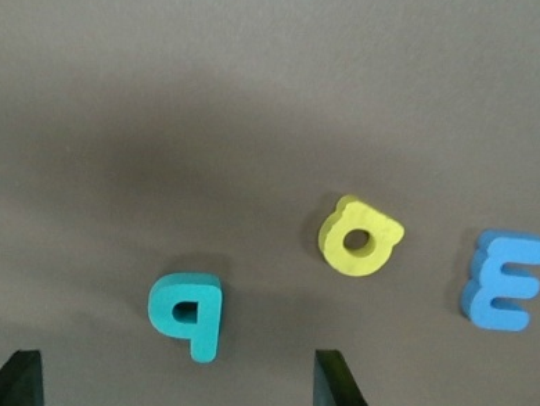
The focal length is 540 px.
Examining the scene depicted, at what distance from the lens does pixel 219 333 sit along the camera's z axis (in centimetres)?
19.8

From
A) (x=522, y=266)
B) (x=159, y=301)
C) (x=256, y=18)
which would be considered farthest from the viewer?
(x=522, y=266)

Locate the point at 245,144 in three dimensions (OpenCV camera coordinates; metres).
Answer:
(-0.008, -0.019, 0.177)

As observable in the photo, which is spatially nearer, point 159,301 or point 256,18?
point 256,18

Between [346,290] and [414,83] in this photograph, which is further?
[346,290]

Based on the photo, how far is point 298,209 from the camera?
18.8 centimetres

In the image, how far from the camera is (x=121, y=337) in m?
0.19

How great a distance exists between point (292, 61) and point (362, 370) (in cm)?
12.0

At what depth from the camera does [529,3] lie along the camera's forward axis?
17.7 centimetres

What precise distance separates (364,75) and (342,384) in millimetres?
95

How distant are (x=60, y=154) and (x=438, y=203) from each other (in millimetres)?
130

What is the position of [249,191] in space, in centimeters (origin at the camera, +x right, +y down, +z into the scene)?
(-0.7, -0.4, 18.3)

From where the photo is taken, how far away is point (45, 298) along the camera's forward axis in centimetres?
18.3

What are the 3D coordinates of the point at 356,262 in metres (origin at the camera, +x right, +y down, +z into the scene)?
(0.029, 0.020, 0.190)

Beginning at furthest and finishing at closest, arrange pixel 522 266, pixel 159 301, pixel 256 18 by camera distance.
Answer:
pixel 522 266, pixel 159 301, pixel 256 18

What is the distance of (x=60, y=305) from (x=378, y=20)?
144mm

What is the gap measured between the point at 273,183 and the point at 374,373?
0.09m

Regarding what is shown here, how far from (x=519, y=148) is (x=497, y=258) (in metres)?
0.04

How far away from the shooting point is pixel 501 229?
0.20 meters

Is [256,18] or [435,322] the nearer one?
[256,18]

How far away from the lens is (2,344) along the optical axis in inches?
7.33

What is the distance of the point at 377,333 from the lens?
20.9 cm

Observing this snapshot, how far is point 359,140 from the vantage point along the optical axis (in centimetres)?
18.3
